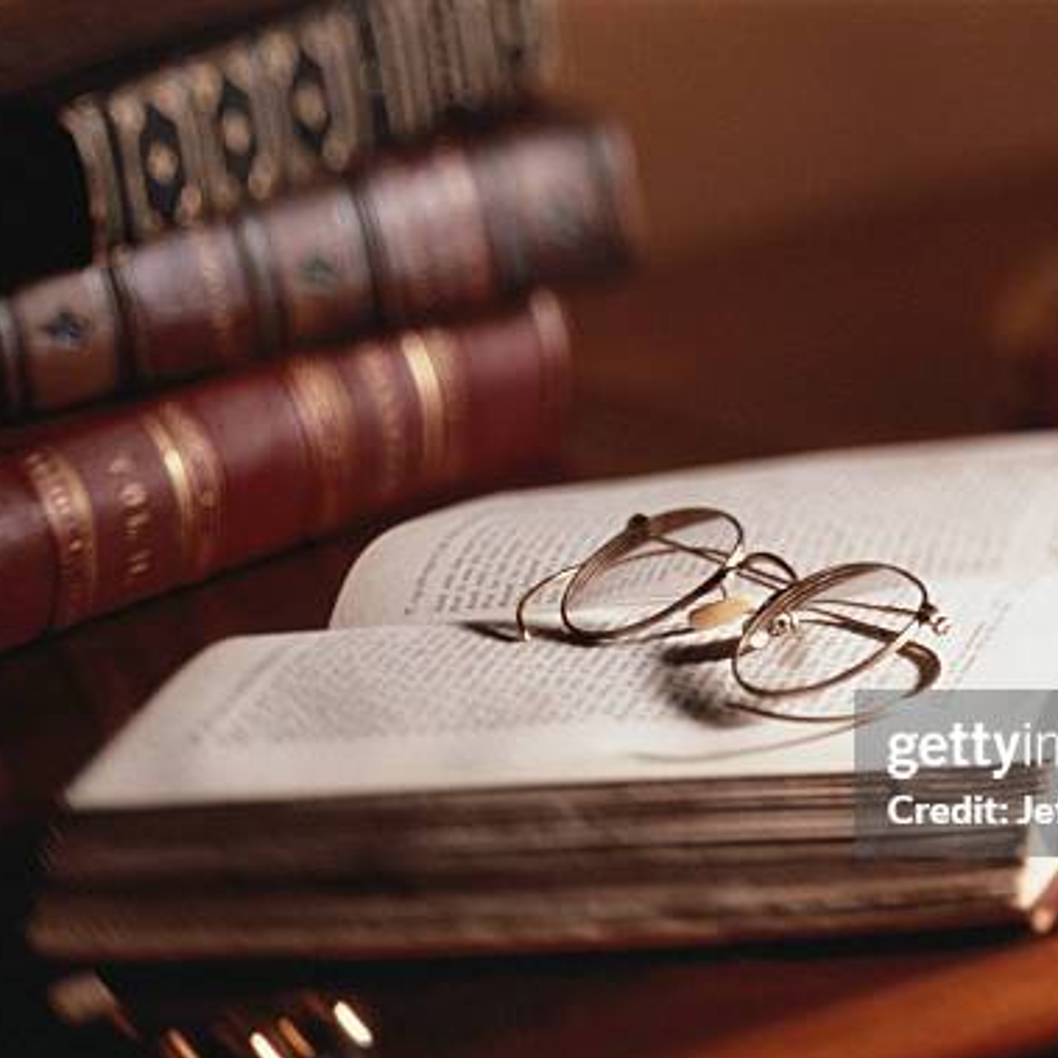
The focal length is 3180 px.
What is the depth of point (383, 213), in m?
0.945
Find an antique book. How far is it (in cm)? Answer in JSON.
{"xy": [657, 741], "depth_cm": 68.2}
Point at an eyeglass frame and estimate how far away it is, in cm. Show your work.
Pixel: (752, 621)
Edges: (545, 576), (947, 626)
Size in the image = √((947 - 545)² + (626 - 576)²) = 405 px
True size ≈ 9.3 cm
Distance = focal length × true size / size in the image = 3180 × 9.3 / 405 = 73.0 cm
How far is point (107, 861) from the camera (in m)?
0.691
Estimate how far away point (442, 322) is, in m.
0.955
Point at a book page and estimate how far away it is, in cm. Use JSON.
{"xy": [590, 696], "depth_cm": 70.3}
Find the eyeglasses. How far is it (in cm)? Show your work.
Pixel: (774, 615)
Edges: (540, 582), (936, 660)
Size in the image = √((936 - 540)² + (660 - 582)²) = 404 px
True size ≈ 9.4 cm
Distance = focal length × true size / size in the image = 3180 × 9.4 / 404 = 74.0 cm
